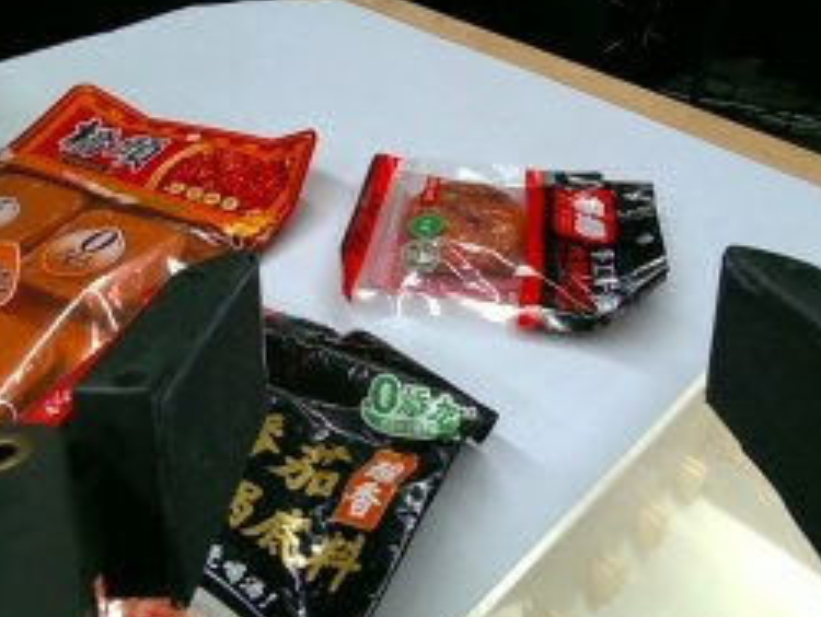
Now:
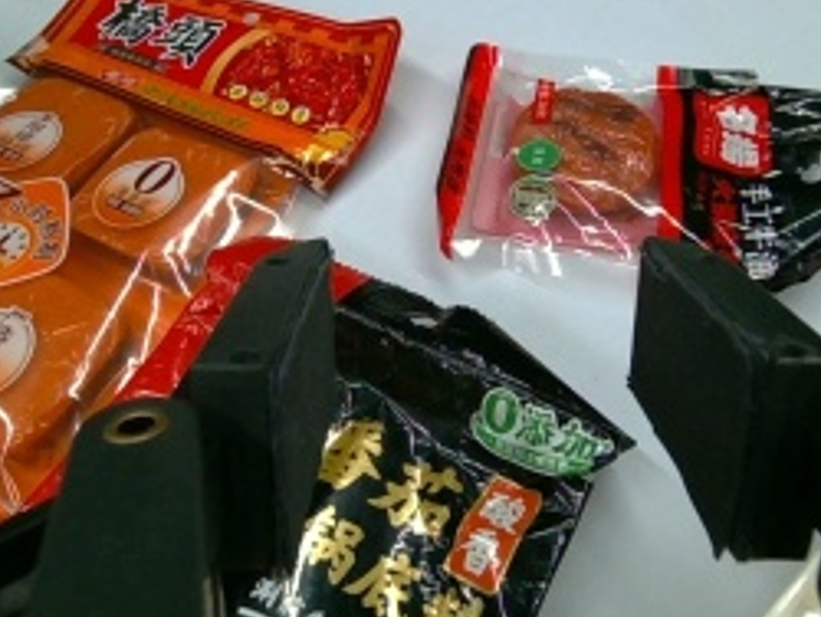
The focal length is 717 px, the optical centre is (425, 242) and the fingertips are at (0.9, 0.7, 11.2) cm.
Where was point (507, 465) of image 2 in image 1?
[390, 438]
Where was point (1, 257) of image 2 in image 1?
out of view
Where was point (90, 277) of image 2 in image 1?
[33, 312]
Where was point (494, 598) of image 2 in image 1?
[373, 532]
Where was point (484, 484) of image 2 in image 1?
[370, 455]
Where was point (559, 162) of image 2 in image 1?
[443, 229]
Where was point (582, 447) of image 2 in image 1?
[452, 415]
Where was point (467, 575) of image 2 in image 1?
[352, 519]
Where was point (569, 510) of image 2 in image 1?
[439, 464]
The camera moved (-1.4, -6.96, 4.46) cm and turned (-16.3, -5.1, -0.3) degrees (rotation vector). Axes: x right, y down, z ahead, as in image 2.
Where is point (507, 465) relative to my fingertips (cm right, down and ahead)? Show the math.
In image 1: (390, 438)
Lens distortion: small
Without the rotation = (390, 438) rotated by (16.3, 5.1, 0.3) degrees = (454, 229)
Parallax in y = 229 - 465 = -236 px
Pixels from centre = 229 - 242 = -13 px
Depth = (focal length * move down - pixels from centre * move ahead) / parallax = (717 * (-6.96) - (-13) * 4.46) / (-236) = (-4990.32 - (-57.98)) / (-236) = -4932.34 / (-236) = 20.9 cm
Right of the camera = (x - centre x) * depth / focal length = (507 - 425) * 20.9 / 717 = 2.4 cm
Down from the camera = (y - centre y) * depth / focal length = (465 - 242) * 20.9 / 717 = 6.5 cm
From the fingertips = (right, down, depth) - fingertips = (2.4, 6.5, 20.9) - (0.9, 0.7, 11.2) = (1.5, 5.8, 9.7) cm
Between the fingers? no
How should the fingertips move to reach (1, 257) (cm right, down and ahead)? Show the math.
In image 1: out of view, so can't triangulate
Depth by eye ≈ 26.1 cm
Right of the camera ≈ -15.6 cm
Down from the camera ≈ 0.6 cm
From the fingertips = (right, down, depth) - fingertips = (-15.6, 0.6, 26.1) - (0.9, 0.7, 11.2) = (-16.5, -0.1, 14.9) cm
Between the fingers? no
